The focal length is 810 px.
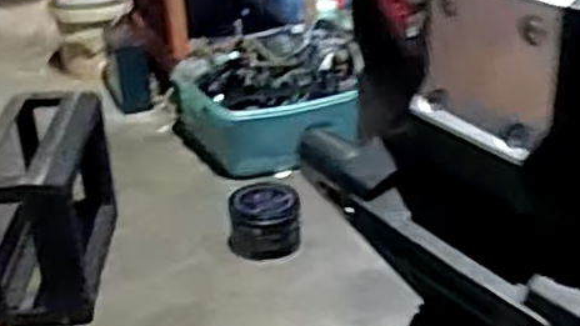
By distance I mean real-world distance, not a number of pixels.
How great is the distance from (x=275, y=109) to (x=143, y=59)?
2.233ft

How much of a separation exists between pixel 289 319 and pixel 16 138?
2.173ft

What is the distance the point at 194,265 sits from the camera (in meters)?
1.452

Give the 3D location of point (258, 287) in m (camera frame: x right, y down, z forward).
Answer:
(-0.055, 0.215, 1.384)

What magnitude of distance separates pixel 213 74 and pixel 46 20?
812 mm

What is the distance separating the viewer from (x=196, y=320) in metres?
1.341

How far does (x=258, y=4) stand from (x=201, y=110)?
64.7cm

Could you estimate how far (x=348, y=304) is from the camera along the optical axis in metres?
1.307

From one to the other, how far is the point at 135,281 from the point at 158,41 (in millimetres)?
926

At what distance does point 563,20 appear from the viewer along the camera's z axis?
13.86 inches

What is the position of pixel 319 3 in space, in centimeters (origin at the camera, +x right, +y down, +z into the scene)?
(7.6, -41.0, 208.7)

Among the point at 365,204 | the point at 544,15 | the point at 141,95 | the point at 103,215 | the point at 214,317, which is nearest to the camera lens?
the point at 544,15

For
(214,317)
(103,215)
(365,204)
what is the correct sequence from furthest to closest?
(103,215) → (214,317) → (365,204)

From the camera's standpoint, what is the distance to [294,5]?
2.231 meters

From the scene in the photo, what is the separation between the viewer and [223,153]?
5.706 feet

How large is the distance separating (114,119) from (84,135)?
566 millimetres

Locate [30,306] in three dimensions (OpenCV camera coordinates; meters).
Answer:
(-0.407, 0.226, 1.277)

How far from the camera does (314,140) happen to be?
1.764ft

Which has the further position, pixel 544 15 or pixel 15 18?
pixel 15 18

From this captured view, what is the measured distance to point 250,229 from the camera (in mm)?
1461

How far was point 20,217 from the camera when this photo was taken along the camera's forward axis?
1.211 meters

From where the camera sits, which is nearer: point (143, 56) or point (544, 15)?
point (544, 15)

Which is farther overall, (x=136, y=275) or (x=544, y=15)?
(x=136, y=275)
